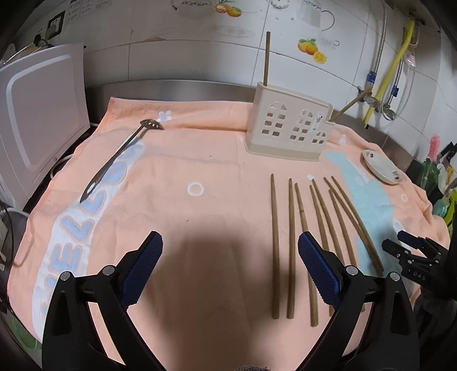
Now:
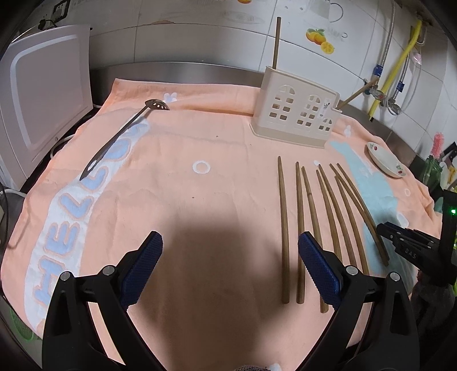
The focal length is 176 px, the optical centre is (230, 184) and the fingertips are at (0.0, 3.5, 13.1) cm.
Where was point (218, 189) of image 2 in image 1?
[211, 210]
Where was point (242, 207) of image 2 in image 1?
[234, 229]
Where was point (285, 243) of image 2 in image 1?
[276, 262]
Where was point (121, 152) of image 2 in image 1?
[118, 175]
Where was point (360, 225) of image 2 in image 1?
[353, 239]
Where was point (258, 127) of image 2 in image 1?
[251, 144]
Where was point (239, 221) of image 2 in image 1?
[231, 242]
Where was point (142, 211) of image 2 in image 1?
[139, 234]
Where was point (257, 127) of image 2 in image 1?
[250, 144]
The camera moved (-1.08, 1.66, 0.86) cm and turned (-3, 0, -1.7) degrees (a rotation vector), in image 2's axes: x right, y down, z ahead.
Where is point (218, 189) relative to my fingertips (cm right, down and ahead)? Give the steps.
Match in image 1: (211, 210)
Lens distortion: too large to triangulate
Depth by eye ~ 22.5 cm
Right of the camera = (x - centre x) * depth / focal length = (218 - 230) * 22.5 / 176 = -1.5 cm
Down from the camera = (y - centre y) * depth / focal length = (189 - 184) * 22.5 / 176 = 0.6 cm
From the fingertips = (right, down, depth) - fingertips = (-1.5, 0.6, 22.5) - (0.0, 3.5, 13.1) = (-1.5, -2.9, 9.4) cm
Would the fingertips close on that exact spot? no
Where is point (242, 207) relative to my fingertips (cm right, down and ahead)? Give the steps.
Match in image 1: (234, 229)
Lens distortion: small
With the camera's turn undone = (234, 229) rotated by (3, 0, 1.7) degrees = (233, 219)
Parallax in y = 219 - 207 = 12 px
Pixels from centre = 219 - 184 = 35 px
Depth = (focal length * move down - pixels from centre * move ahead) / parallax = (176 * 1.66 - 35 * 0.86) / 12 = (292.16 - 30.1) / 12 = 262.06 / 12 = 21.8 cm
Right of the camera = (x - centre x) * depth / focal length = (242 - 230) * 21.8 / 176 = 1.5 cm
Down from the camera = (y - centre y) * depth / focal length = (207 - 184) * 21.8 / 176 = 2.8 cm
From the fingertips = (right, down, depth) - fingertips = (1.5, 2.8, 21.8) - (0.0, 3.5, 13.1) = (1.5, -0.7, 8.7) cm
Would the fingertips close on that exact spot? no
